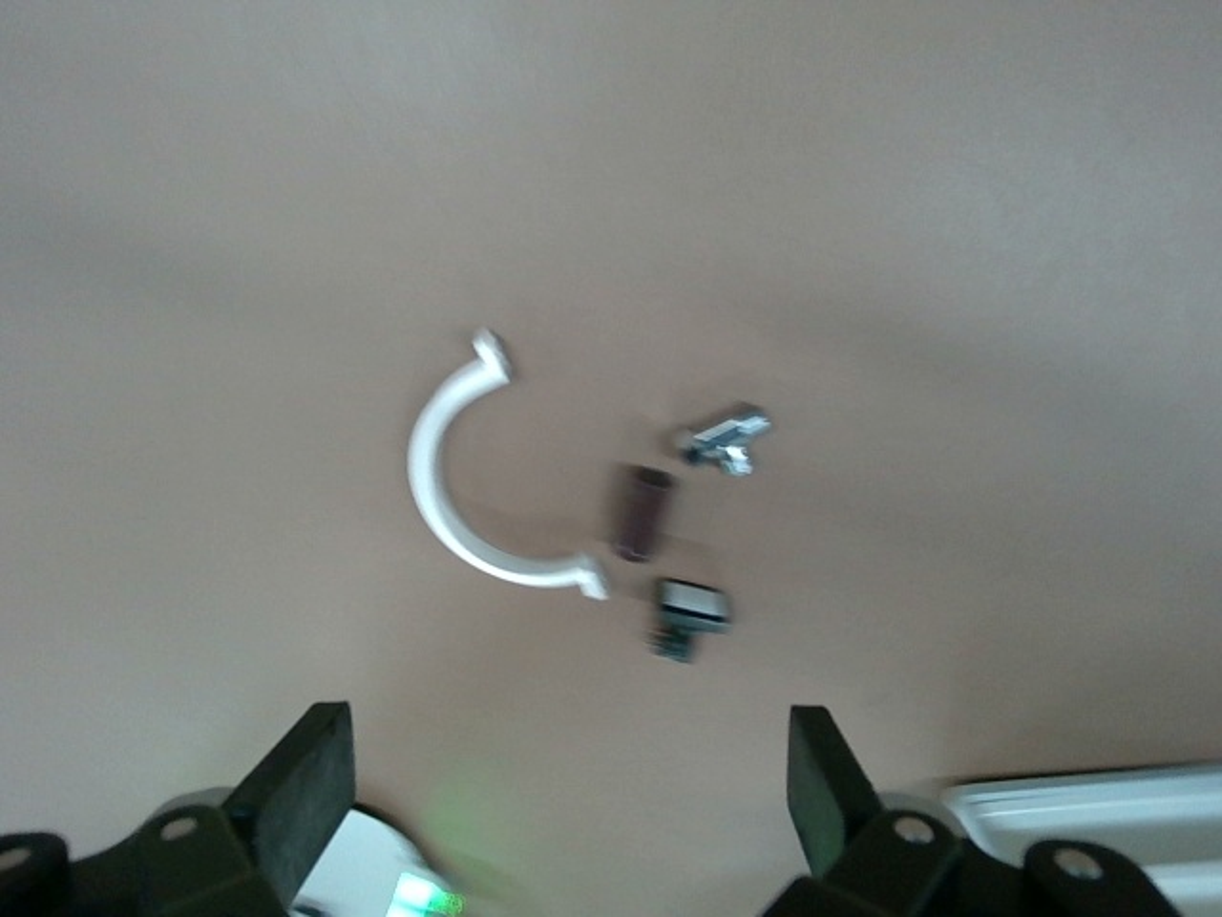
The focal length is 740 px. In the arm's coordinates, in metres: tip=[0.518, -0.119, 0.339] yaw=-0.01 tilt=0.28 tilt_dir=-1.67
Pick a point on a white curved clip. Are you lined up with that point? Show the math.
White curved clip: at (482, 377)
Going straight down, the gripper lands at: (612, 372)
Gap right in the picture ≈ -0.083 m
Gap up in the picture ≈ 0.003 m
Picture right, in the arm's axes = (cos(yaw), sin(yaw)) = (cos(-0.01), sin(-0.01)) = (1.000, -0.010)
Picture up, in the arm's axes = (-sin(yaw), cos(yaw)) = (0.010, 1.000)
Move = gap right × picture right + gap up × picture up = -0.083 × (1.000, -0.010) + 0.003 × (0.010, 1.000) = (-0.083, 0.004) m
New position = tip + move = (0.518, -0.119) + (-0.083, 0.004) = (0.435, -0.115) m
Length of the move = √((-0.083)² + 0.004²) = 0.083 m
Lined up (within 0.02 m)? 0.083 ≥ 0.02, so no
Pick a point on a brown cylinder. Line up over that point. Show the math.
Brown cylinder: at (646, 491)
Going straight down, the gripper lands at: (612, 372)
Gap right in the picture ≈ 0.022 m
Gap up in the picture ≈ -0.077 m
Picture right, in the arm's axes = (cos(yaw), sin(yaw)) = (cos(-0.01), sin(-0.01)) = (1.000, -0.010)
Picture up, in the arm's axes = (-sin(yaw), cos(yaw)) = (0.010, 1.000)
Move = gap right × picture right + gap up × picture up = 0.022 × (1.000, -0.010) + (-0.077) × (0.010, 1.000) = (0.021, -0.077) m
New position = tip + move = (0.518, -0.119) + (0.021, -0.077) = (0.539, -0.196) m
Length of the move = √(0.021² + (-0.077)²) = 0.080 m
Lined up before moving (within 0.02 m)? 0.080 ≥ 0.02, so no
